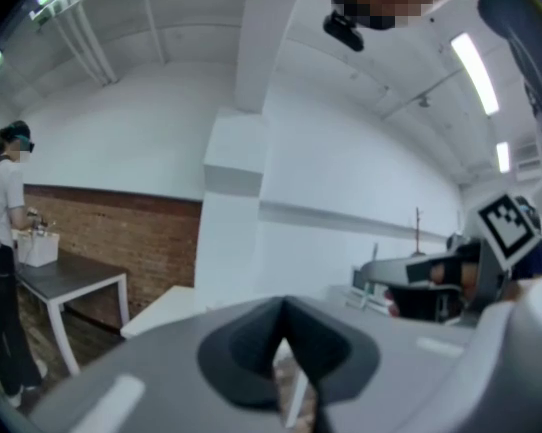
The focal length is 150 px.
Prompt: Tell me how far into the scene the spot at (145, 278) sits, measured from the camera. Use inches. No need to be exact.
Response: 40 inches.

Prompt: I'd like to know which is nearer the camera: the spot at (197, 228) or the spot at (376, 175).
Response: The spot at (197, 228).

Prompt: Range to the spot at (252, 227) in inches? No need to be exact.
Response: 43 inches.

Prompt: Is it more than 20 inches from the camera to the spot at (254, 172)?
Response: Yes.

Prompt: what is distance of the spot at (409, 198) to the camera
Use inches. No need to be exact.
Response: 64 inches.

